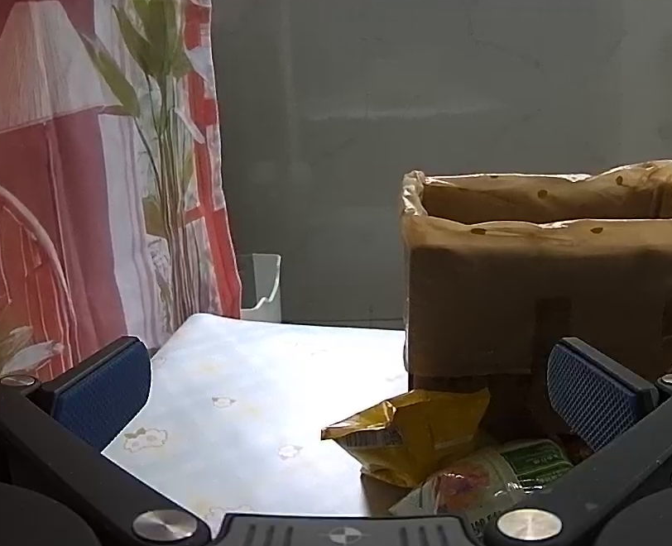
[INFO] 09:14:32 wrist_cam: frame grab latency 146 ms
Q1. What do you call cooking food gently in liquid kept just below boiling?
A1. Simmering

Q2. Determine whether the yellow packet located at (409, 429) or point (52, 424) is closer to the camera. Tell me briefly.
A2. The nearer one is point (52, 424).

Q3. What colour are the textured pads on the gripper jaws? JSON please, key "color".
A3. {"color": "blue"}

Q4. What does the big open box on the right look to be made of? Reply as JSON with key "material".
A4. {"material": "cardboard"}

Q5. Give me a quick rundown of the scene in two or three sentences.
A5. A gripper is reaching over a light, patterned surface with a couple of packets near its right jaw. An open box stands behind them on the right, and a patterned curtain hangs on the left. The background is a plain grey surface.

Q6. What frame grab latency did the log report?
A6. 146 ms

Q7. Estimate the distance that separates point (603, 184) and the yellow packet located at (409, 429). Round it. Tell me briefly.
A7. Straight line: 14 in.

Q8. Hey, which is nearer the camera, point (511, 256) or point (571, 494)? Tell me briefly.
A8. The nearer one is point (571, 494).

